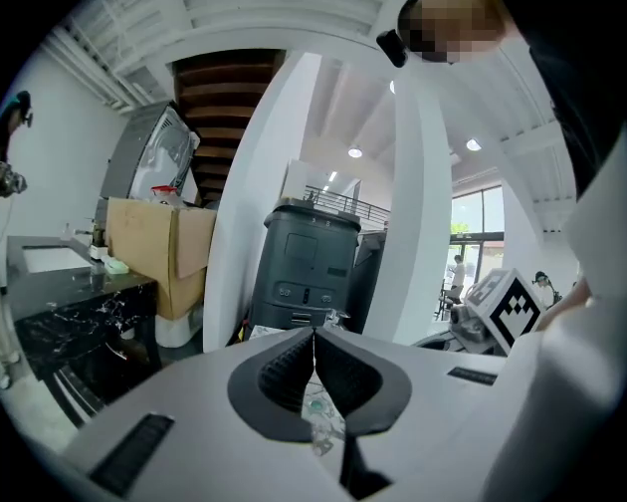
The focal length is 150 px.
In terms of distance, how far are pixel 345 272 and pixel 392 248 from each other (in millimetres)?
282

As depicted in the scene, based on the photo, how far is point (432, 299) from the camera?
0.537 metres

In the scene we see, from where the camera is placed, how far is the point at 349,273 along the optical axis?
839 mm

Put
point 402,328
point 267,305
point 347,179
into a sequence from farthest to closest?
point 347,179
point 267,305
point 402,328

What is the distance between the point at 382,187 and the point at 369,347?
6122 millimetres

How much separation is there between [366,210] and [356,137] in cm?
258.2

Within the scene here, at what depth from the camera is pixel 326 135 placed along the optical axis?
419.2 cm

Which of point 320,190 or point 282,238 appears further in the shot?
point 320,190

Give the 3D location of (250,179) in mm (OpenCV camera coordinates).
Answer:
(-324, -369, 703)

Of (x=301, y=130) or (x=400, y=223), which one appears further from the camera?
(x=301, y=130)

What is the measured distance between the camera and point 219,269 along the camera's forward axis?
63.3 cm

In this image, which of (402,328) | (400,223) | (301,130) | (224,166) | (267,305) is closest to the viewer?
(402,328)

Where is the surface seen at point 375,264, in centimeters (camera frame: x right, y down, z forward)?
(44.7, 9.6, 103.4)

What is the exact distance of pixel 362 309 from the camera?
3.398 ft

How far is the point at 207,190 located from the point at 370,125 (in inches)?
178.31

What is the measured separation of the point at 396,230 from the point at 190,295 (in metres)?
1.004

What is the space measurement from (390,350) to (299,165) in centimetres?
206.5

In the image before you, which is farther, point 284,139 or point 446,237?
point 284,139

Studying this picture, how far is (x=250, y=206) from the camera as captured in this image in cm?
81.7

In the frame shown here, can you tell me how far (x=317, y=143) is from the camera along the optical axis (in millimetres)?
4414

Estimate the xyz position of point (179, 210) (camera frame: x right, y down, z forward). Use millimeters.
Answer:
(-441, -136, 392)

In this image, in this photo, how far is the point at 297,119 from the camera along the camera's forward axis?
1.420 m

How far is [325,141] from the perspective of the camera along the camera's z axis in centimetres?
435.0
